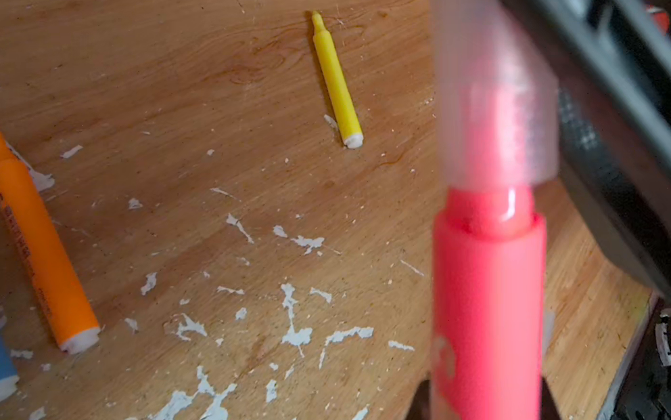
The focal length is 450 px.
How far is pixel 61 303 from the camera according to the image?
27.4cm

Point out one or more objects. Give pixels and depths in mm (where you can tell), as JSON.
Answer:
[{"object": "yellow pen", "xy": [334, 78], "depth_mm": 369}, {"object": "clear cap", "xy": [490, 89]}, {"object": "pink pen", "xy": [486, 349], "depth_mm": 55}]

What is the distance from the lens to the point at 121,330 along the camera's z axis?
0.287m

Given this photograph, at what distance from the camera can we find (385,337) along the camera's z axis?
320 mm

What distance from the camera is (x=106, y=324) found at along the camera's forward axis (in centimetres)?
28.7

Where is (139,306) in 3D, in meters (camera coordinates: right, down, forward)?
(-0.096, 0.045, 0.293)

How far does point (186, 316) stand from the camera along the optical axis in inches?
11.69

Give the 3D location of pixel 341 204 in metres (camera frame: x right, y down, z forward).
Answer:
(0.008, -0.005, 0.346)

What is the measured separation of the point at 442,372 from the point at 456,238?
0.68 inches

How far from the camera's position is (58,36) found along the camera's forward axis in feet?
1.096

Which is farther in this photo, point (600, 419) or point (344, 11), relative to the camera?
point (344, 11)

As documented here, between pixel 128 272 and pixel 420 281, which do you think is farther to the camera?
pixel 420 281

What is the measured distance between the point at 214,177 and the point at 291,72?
0.101 meters

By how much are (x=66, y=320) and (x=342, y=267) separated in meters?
0.140

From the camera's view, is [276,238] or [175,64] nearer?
[276,238]

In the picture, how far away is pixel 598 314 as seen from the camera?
376 mm

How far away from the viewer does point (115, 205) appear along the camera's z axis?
308 millimetres

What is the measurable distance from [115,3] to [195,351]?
0.224m
